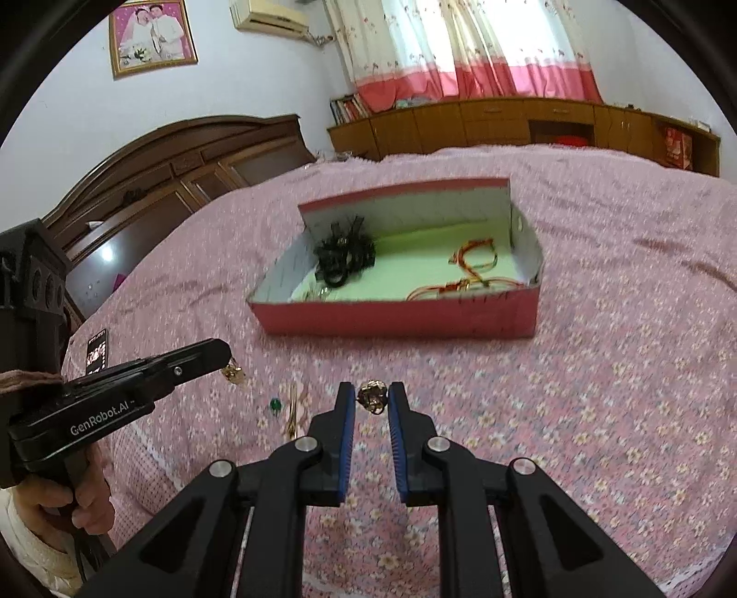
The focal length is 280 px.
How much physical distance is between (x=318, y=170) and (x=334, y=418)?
1.285 m

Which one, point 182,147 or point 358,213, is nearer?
point 358,213

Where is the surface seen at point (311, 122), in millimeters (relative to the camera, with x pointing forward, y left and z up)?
(1877, 477, 1620)

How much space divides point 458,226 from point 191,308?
42.6 centimetres

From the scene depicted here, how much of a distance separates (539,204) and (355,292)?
311 millimetres

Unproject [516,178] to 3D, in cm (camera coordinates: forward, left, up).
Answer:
(43.3, -27.7, 26.7)

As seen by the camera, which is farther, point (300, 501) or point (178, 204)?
point (178, 204)

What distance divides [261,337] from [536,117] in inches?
92.04

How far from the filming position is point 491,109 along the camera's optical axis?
1532mm

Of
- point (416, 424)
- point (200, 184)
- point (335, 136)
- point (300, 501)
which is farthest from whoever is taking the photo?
point (335, 136)

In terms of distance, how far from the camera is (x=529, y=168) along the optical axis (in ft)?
1.468

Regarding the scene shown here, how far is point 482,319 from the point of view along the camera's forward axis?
0.655 feet

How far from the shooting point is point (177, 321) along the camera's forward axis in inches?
15.30

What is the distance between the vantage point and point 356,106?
2011 millimetres

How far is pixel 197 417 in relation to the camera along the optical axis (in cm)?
22.6

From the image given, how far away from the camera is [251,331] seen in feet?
1.023

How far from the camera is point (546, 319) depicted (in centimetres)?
20.2

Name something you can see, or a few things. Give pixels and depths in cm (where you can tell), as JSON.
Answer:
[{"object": "phone", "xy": [98, 352]}, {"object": "gold-brown ornament", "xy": [372, 397], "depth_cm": 11.6}, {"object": "dark wooden headboard", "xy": [184, 157], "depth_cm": 96.9}]
